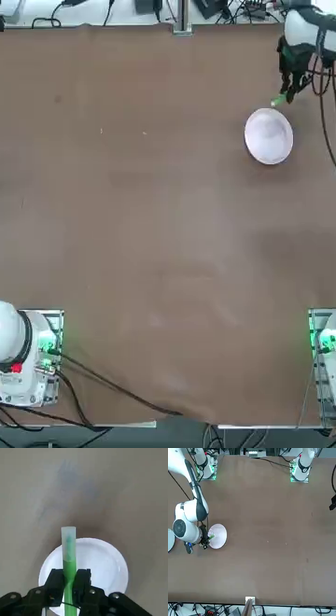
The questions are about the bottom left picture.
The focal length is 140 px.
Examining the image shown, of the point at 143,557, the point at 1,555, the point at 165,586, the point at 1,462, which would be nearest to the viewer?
the point at 1,462

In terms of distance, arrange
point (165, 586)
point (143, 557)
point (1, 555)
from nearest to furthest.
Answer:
1. point (1, 555)
2. point (143, 557)
3. point (165, 586)

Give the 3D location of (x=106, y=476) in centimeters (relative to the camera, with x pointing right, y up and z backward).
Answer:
(4.3, 10.7, -26.2)

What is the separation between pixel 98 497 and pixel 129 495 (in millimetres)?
62

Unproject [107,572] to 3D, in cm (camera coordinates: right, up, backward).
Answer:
(5.0, -8.7, -29.0)

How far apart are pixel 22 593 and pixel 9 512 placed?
6.66 inches

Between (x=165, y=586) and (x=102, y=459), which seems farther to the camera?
(x=165, y=586)

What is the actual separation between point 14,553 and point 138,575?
0.889 ft

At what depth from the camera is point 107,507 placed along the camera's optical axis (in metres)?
0.27

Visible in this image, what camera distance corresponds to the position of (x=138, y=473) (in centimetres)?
27.0

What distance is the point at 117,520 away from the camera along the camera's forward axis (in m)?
0.28

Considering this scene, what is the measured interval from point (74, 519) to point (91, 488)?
0.07m

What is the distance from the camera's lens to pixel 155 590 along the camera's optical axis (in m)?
0.32

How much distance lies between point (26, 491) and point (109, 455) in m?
0.17

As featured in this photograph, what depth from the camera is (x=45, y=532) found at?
263 millimetres

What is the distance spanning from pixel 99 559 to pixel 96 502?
117mm

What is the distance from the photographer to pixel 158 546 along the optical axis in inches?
11.93

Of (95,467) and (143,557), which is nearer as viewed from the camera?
(95,467)

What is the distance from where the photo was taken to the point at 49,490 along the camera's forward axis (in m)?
0.25

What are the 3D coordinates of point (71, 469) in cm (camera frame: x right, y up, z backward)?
(-2.4, 11.5, -25.1)

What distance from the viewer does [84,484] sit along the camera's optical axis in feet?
0.85

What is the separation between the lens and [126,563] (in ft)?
0.98
